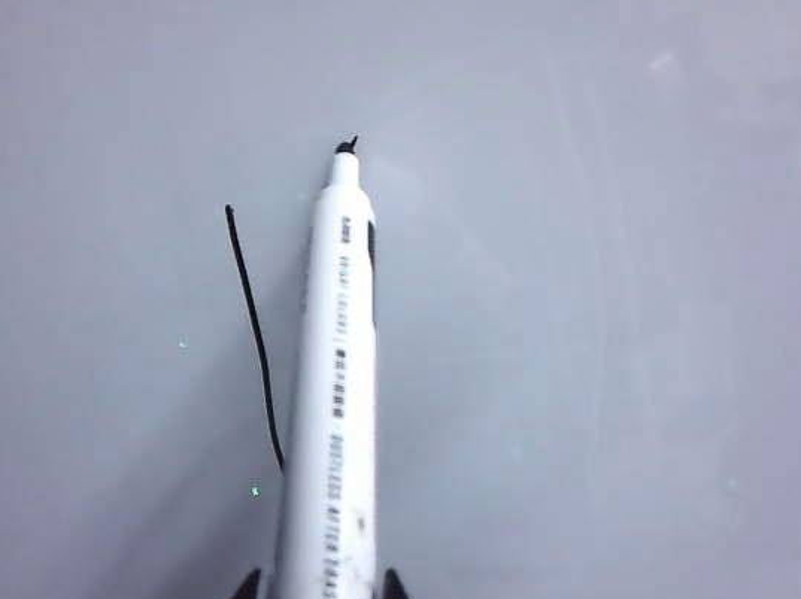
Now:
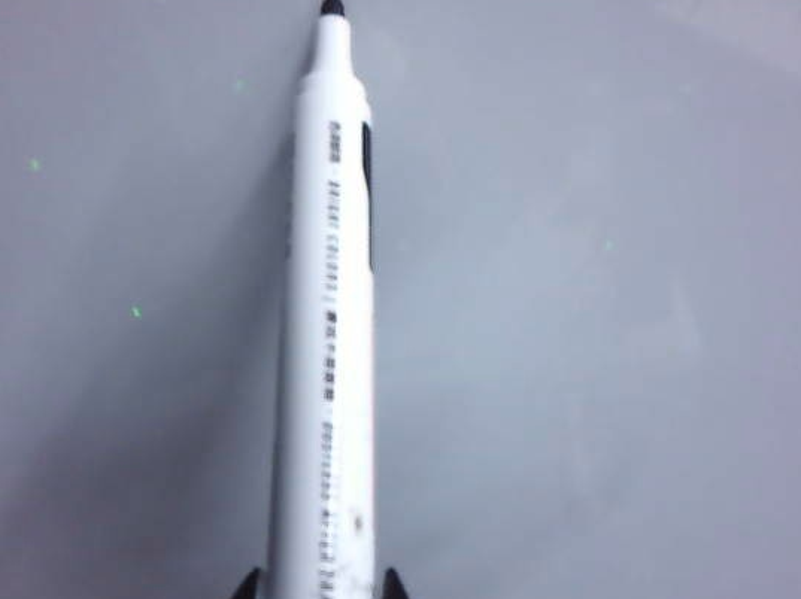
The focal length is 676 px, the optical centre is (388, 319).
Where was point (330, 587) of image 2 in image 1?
moved
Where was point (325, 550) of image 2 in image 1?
moved
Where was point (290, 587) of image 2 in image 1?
moved
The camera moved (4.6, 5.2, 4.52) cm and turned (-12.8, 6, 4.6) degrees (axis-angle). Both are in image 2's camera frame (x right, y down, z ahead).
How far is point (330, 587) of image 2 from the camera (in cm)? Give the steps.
Same point in image 1: it moved, so can't triangulate
Depth by eye ≈ 8.3 cm
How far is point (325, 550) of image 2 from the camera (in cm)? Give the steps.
Same point in image 1: it moved, so can't triangulate
Depth by eye ≈ 8.5 cm
